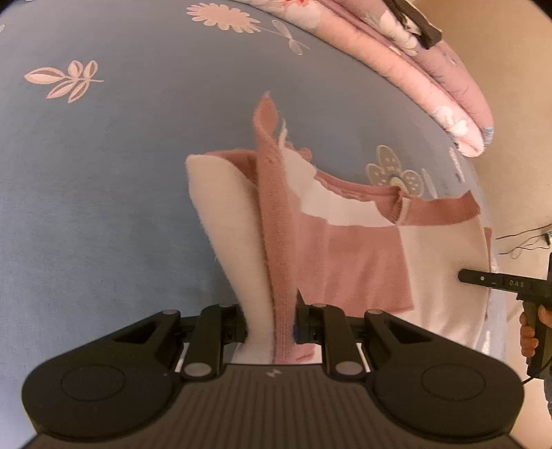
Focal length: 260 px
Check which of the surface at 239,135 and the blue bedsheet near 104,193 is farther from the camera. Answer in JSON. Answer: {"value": "surface at 239,135"}
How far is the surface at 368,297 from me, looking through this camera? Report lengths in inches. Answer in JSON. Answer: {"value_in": 10.2}
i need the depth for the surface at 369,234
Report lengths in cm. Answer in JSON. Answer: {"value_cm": 29.8}
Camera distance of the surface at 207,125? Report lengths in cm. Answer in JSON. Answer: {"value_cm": 26.1}
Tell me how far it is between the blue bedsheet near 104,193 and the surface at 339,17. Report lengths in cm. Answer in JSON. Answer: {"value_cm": 59.1}
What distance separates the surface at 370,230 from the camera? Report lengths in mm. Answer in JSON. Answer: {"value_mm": 304}
